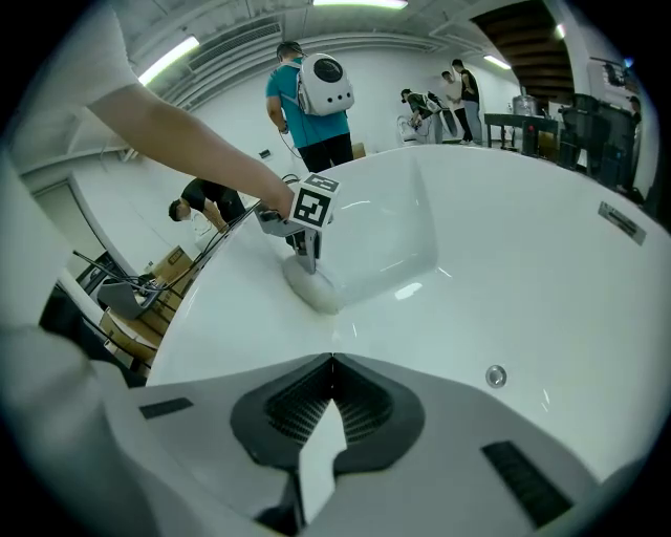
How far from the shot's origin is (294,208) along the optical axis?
0.24 meters

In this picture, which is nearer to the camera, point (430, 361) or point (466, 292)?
point (430, 361)

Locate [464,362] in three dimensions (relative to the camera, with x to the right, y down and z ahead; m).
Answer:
(0.355, 0.239, 0.339)

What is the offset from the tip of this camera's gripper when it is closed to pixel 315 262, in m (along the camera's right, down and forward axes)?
(-0.041, -0.082, 0.230)

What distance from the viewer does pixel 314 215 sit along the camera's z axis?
241 millimetres

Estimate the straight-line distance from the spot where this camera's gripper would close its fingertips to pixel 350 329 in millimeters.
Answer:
466

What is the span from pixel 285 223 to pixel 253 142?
110.47 inches

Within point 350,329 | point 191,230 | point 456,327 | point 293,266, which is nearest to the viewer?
point 293,266

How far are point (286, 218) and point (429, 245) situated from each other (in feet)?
1.91

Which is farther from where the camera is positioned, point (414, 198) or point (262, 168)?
point (414, 198)

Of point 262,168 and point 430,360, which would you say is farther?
point 430,360

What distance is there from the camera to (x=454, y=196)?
0.43 meters

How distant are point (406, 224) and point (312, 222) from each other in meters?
0.51

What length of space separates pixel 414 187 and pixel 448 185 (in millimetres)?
151

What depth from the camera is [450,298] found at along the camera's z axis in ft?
1.60

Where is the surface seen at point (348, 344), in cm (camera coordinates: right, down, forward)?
(3.8, 22.9, 51.0)

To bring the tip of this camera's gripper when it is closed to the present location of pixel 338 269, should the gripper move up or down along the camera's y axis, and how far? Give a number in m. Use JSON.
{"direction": "up", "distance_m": 0.083}

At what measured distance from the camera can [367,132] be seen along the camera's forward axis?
2.16m

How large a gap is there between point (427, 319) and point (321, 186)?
19.44 inches

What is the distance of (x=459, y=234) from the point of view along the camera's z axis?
457 mm

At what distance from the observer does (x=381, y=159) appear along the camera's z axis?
0.52 metres

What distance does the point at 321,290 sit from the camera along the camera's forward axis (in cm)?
35.3

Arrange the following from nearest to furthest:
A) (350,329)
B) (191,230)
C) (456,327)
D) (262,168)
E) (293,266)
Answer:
(262,168), (293,266), (456,327), (350,329), (191,230)

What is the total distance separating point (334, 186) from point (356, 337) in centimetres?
45.8

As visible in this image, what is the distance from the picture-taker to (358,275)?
0.65m

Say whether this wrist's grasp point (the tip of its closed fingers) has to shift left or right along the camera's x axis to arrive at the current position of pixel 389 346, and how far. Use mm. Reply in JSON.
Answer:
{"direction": "right", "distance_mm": 170}

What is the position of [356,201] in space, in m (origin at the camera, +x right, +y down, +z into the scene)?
(0.075, -0.287, 0.577)
